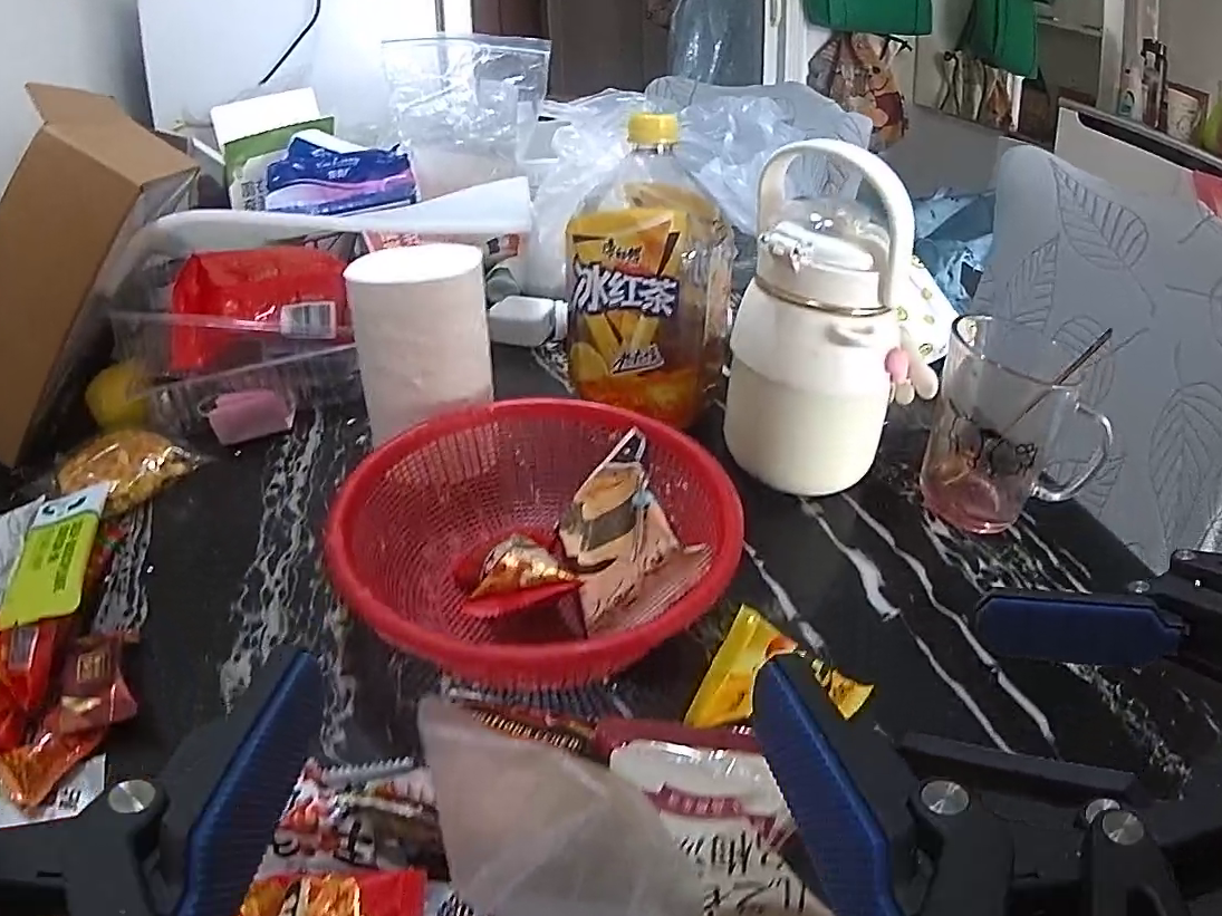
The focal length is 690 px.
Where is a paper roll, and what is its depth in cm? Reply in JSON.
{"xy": [413, 297], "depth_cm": 33.5}
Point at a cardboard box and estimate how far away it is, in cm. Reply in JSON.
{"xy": [90, 176], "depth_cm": 33.2}
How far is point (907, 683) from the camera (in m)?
0.270
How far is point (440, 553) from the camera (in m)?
0.352
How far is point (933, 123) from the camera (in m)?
1.751
